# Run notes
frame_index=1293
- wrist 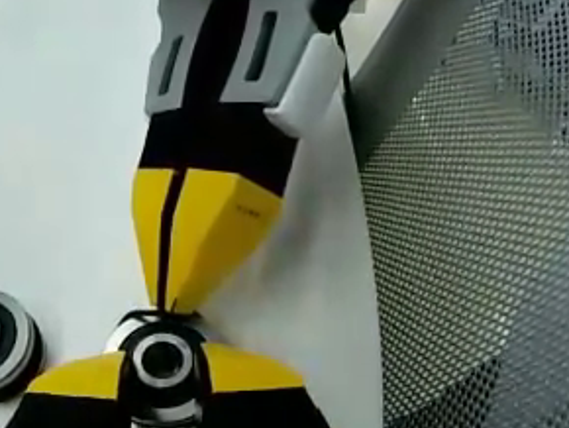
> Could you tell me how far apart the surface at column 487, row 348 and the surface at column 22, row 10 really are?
The distance from the surface at column 487, row 348 to the surface at column 22, row 10 is 49.9 centimeters.
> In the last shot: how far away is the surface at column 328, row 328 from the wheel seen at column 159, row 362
The estimated distance from the surface at column 328, row 328 to the wheel seen at column 159, row 362 is 6.6 centimeters.
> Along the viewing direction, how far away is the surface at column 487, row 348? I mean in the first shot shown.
The surface at column 487, row 348 is at a depth of 14.6 centimeters.
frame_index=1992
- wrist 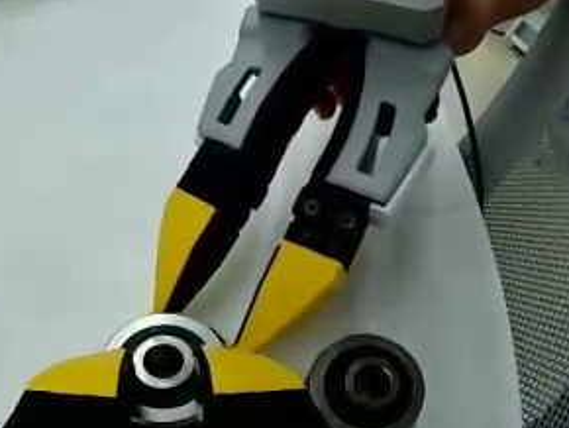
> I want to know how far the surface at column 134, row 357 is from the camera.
From the viewpoint of this photo, the surface at column 134, row 357 is 11.9 centimeters away.
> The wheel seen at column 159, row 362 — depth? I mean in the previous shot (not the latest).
Measured from the camera, the wheel seen at column 159, row 362 is 12.6 centimeters away.
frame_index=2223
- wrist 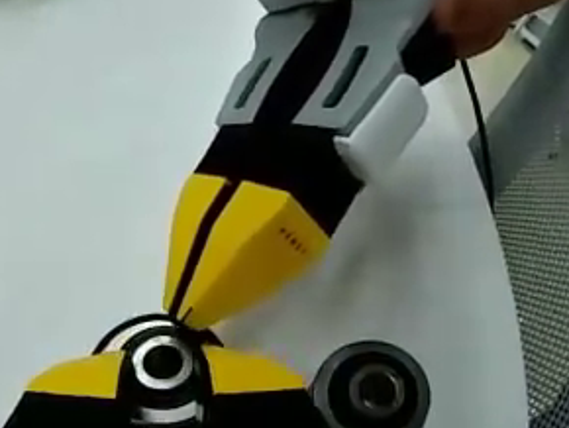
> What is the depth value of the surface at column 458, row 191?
The distance between the lens and the surface at column 458, row 191 is 23.6 centimeters.
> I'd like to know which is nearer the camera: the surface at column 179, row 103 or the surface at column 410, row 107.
Of the surface at column 179, row 103 and the surface at column 410, row 107, nearest the camera position is the surface at column 410, row 107.
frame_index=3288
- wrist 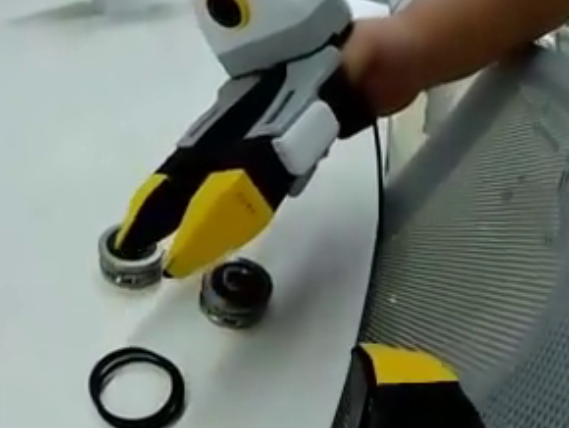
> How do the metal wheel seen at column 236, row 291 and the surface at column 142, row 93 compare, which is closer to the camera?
Of the metal wheel seen at column 236, row 291 and the surface at column 142, row 93, the camera is closer to the metal wheel seen at column 236, row 291.
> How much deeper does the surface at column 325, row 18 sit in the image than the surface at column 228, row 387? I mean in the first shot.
Subtracting the depth of the surface at column 228, row 387 from that of the surface at column 325, row 18 gives 3.1 centimeters.
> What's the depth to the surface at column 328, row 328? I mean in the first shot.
The depth of the surface at column 328, row 328 is 15.9 centimeters.
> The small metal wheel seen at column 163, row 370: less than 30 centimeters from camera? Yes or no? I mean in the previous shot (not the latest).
Yes.
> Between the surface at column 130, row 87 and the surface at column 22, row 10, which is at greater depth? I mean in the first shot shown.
Between the surface at column 130, row 87 and the surface at column 22, row 10, the one lying at greater depth is the surface at column 22, row 10.
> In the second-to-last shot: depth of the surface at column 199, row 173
The distance between the lens and the surface at column 199, row 173 is 14.8 centimeters.
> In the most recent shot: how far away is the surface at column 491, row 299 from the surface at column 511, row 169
As the crow flies, the surface at column 511, row 169 to the surface at column 491, row 299 is 9.7 centimeters.
